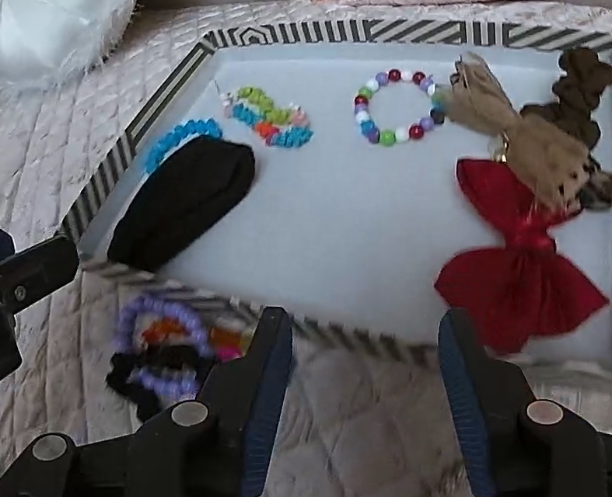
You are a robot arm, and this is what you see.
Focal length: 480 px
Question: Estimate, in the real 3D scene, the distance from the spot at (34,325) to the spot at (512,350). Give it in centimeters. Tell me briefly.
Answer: Around 29.6 centimeters.

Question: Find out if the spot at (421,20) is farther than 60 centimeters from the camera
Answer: No

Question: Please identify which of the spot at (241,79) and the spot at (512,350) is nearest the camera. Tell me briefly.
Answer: the spot at (512,350)

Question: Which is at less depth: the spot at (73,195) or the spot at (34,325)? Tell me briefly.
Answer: The spot at (34,325), by the look of it.

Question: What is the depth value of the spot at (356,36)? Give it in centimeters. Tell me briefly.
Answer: It's about 33.0 centimeters away.

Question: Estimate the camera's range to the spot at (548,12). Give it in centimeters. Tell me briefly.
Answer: About 33.6 centimeters from the camera.

